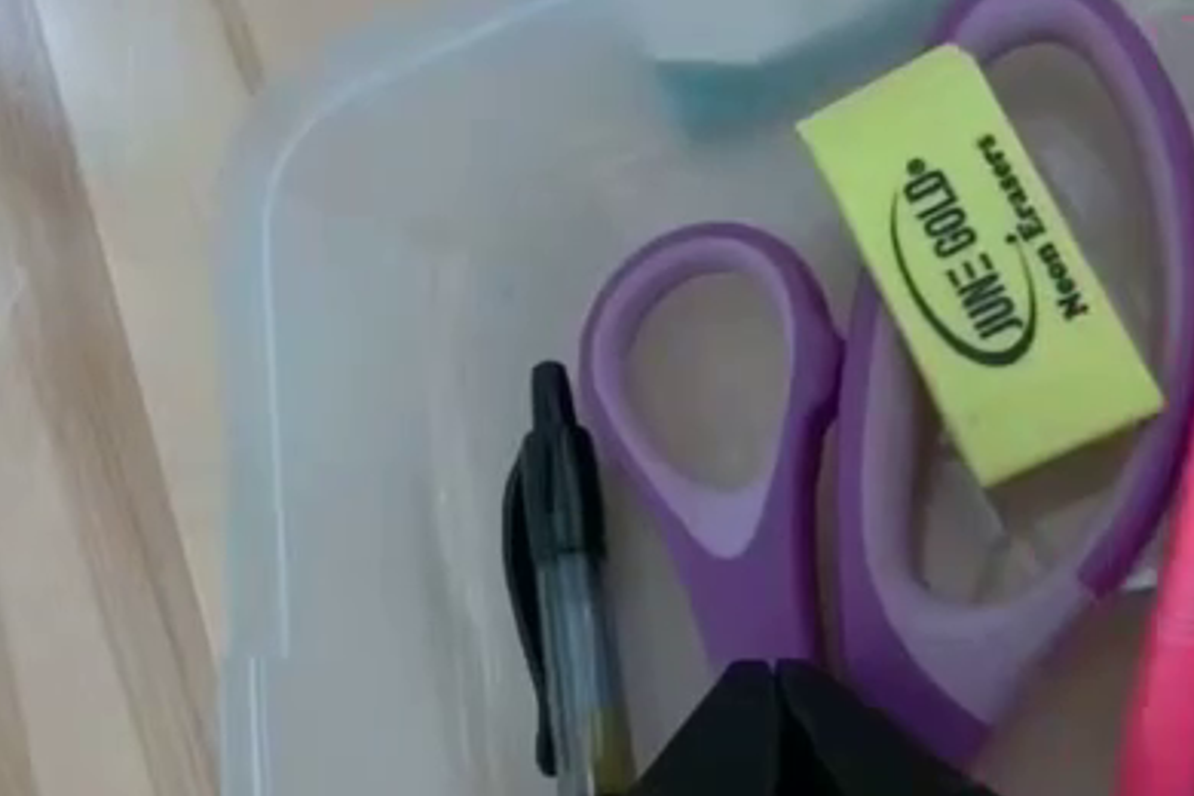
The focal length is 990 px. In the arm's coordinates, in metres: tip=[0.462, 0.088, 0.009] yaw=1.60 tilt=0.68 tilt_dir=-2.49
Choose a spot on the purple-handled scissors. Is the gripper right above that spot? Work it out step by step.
Purple-handled scissors: pixel (944, 656)
Where the gripper would land: (805, 698)
Gap right in the picture ≈ 0.019 m
Gap up in the picture ≈ 0.004 m
Picture right, in the arm's axes = (cos(yaw), sin(yaw)) = (cos(1.60), sin(1.60)) = (-0.029, 1.000)
Picture up, in the arm's axes = (-sin(yaw), cos(yaw)) = (-1.000, -0.029)
Move = gap right * picture right + gap up * picture up = 0.019 * (-0.029, 1.000) + 0.004 * (-1.000, -0.029) = (-0.005, 0.019) m
New position = tip + move = (0.462, 0.088) + (-0.005, 0.019) = (0.457, 0.107) m
Length of the move = sqrt((-0.005)^2 + 0.019^2) = 0.01965 m
Lined up (within 0.02 m)? 0.01965 < 0.02, so yes
